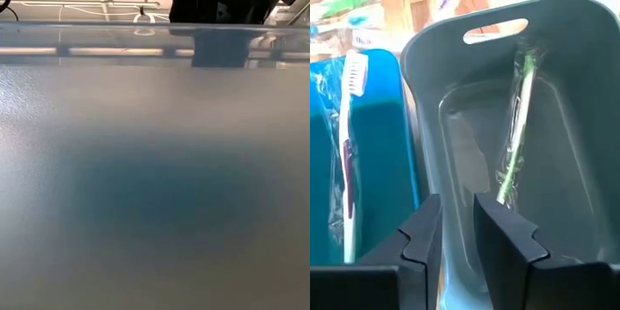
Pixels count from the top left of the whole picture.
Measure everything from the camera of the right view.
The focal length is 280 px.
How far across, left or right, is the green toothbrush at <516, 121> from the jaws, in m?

Close to 0.053 m right.

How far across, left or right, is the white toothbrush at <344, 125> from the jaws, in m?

Close to 0.079 m left.

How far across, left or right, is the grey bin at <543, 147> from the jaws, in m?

Close to 0.080 m right.

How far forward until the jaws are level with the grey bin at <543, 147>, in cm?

About 12.7 cm.

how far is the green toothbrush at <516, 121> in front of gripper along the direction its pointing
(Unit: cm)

Something like 12.1 cm.

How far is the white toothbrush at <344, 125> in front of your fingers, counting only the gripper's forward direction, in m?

Approximately 0.107 m.

